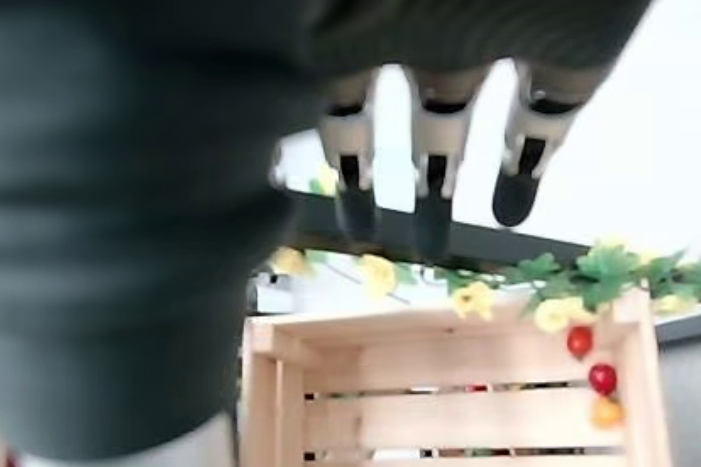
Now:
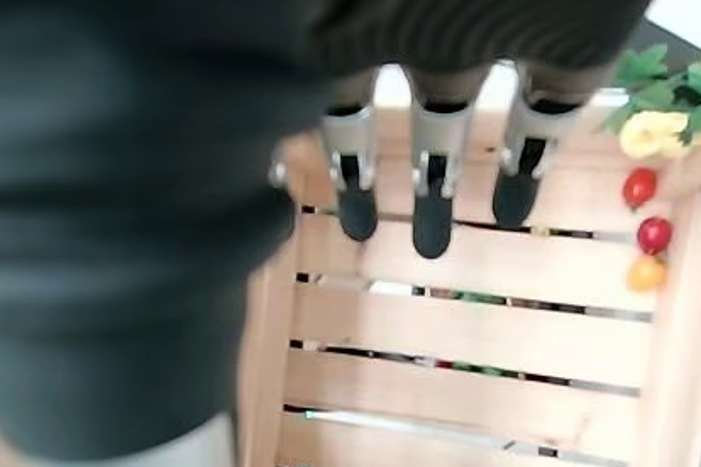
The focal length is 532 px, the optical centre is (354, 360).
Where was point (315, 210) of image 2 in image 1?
[315, 396]
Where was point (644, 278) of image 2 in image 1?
[605, 416]
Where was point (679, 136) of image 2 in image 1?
[585, 309]
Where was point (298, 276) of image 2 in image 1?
[306, 455]
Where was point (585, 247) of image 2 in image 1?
[547, 397]
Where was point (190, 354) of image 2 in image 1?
on the gripper
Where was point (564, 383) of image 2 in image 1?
out of view
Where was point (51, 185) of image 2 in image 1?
on the gripper
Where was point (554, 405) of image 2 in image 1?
out of view
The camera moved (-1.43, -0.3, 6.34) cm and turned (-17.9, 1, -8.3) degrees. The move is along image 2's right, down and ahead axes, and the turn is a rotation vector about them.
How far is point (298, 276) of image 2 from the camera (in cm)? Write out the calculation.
In image 1: (306, 455)
Lens distortion: small
With the camera's turn undone = (306, 455) rotated by (17.9, -1, 8.3) degrees = (296, 279)
Shift in y = 279 - 276 = 3 px, too small to triangulate
Depth by eye ~ 54.8 cm
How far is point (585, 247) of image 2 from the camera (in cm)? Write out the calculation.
In image 1: (547, 397)
Lens distortion: small
With the camera's turn undone = (547, 397) rotated by (17.9, -1, 8.3) degrees = (545, 257)
Shift in x = 545 - 585 = -40 px
Pixels from centre = 545 - 354 = 191 px
Depth = (focal length * move right - pixels from centre * move ahead) / shift = (532 * (-1.43) - 191 * 6.34) / (-40) = (-760.76 - 1210.94) / (-40) = -1971.7 / (-40) = 49.3 cm
